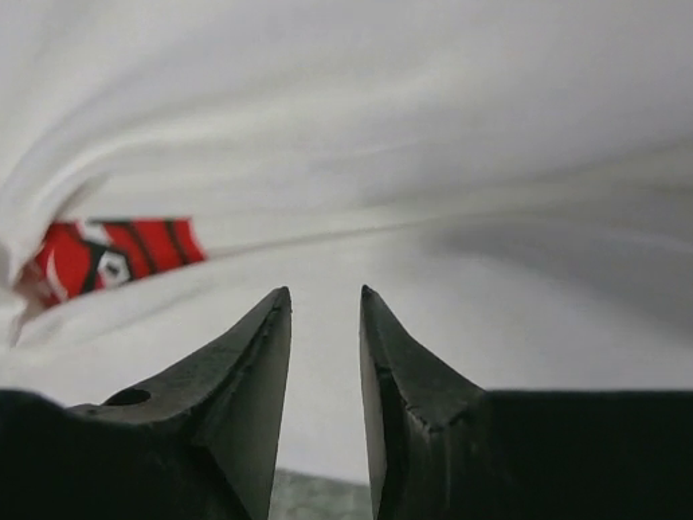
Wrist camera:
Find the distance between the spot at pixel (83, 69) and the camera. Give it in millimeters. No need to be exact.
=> 217 millimetres
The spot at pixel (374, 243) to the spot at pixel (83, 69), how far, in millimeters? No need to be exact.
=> 146 millimetres
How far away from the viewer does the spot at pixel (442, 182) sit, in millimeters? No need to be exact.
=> 161 millimetres
